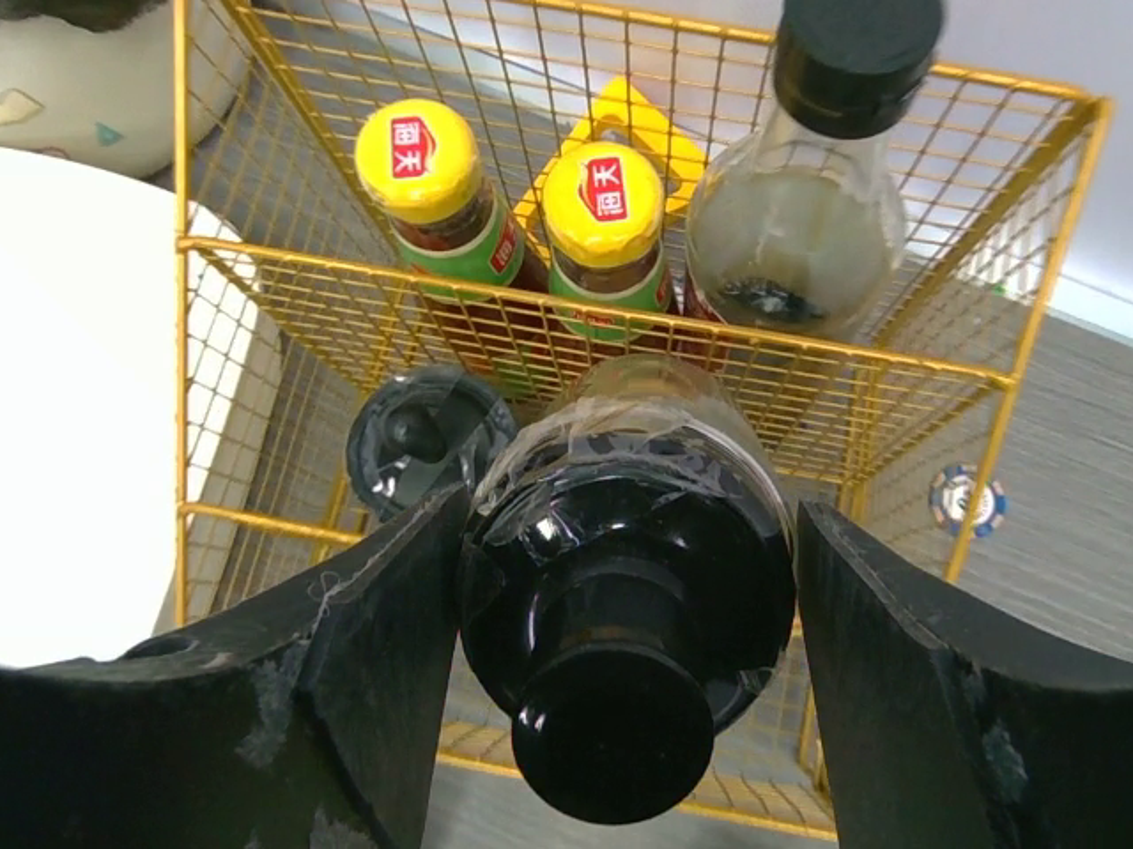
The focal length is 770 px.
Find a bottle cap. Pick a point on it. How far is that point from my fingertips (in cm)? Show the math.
Where the fingertips would meet: pixel (632, 513), depth ≈ 14.9 cm
Bottle cap: pixel (855, 45), depth ≈ 14.5 cm
Ahead = object depth − fingertip depth = 14.5 − 14.9 = -0.4 cm
Right of the fingertips ≈ 4.3 cm
Down from the fingertips ≈ -9.0 cm
Straight-line distance = √(ahead² + right² + down²) = √((-0.4)² + 4.3² + (-9.0)²) = 10.0 cm
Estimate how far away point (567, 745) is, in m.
0.105
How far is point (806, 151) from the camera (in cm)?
17.6
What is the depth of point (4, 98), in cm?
35.4
